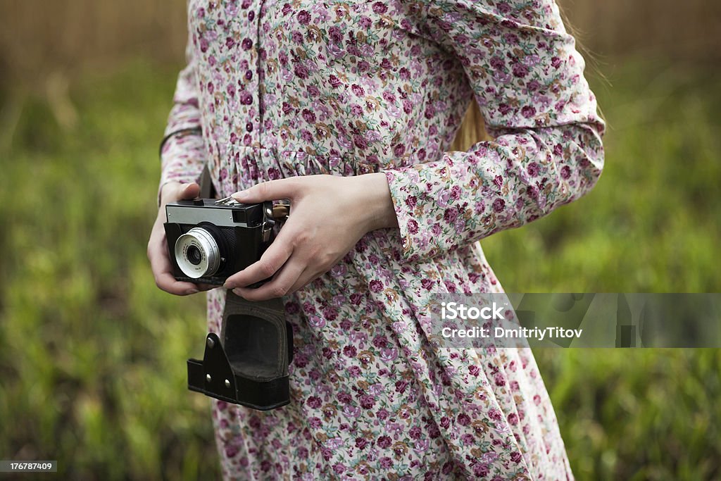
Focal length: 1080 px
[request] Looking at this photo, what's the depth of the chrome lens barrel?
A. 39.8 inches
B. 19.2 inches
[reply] A.
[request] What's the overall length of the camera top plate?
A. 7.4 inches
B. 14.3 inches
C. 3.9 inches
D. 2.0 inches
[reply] C.
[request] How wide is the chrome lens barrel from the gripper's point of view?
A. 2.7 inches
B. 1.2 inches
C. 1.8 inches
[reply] C.
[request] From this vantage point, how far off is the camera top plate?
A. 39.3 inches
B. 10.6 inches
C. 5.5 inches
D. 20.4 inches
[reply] A.
